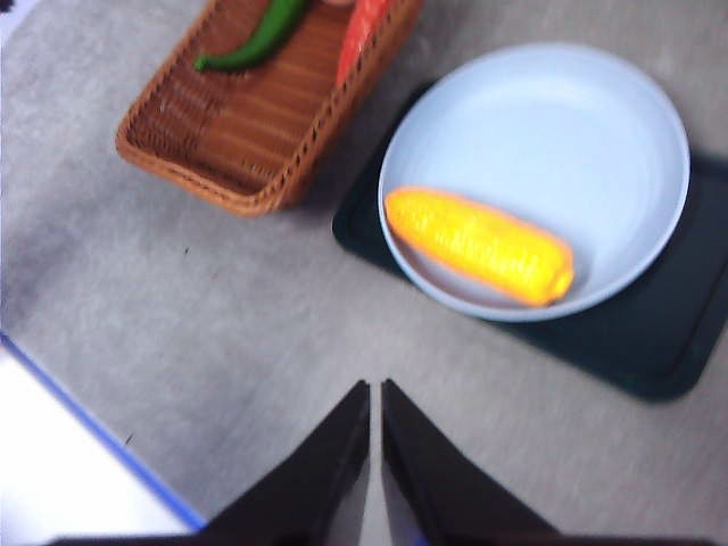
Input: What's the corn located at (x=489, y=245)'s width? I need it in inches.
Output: 1.9
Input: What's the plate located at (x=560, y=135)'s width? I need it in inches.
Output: 7.7
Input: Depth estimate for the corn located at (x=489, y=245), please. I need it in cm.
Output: 31.9
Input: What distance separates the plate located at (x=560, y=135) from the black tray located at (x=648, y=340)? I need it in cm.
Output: 15.8
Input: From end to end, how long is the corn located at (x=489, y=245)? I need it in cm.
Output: 13.7
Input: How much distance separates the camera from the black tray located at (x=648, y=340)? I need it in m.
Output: 0.307
